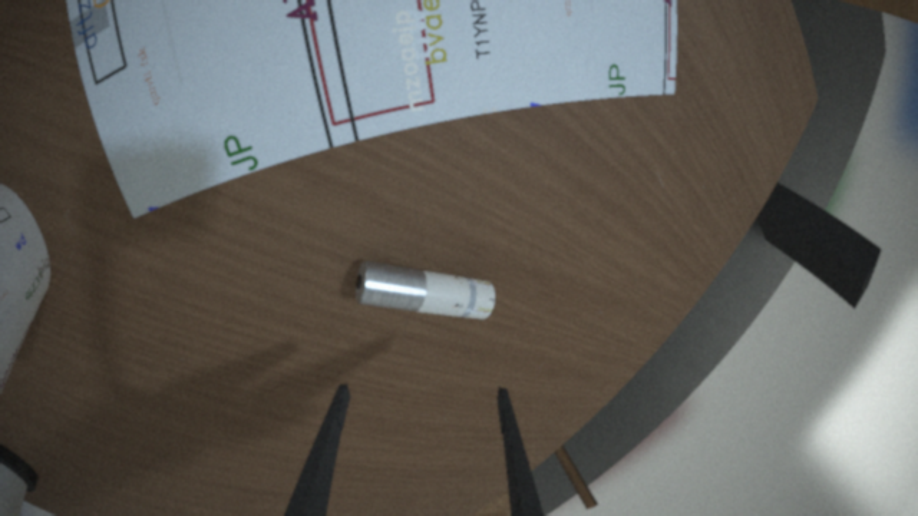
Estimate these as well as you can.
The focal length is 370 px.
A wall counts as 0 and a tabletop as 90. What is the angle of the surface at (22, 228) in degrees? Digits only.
8
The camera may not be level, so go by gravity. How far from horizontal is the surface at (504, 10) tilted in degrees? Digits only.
0
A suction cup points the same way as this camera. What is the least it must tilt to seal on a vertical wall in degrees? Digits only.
52
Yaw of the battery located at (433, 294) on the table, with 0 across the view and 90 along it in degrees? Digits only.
23
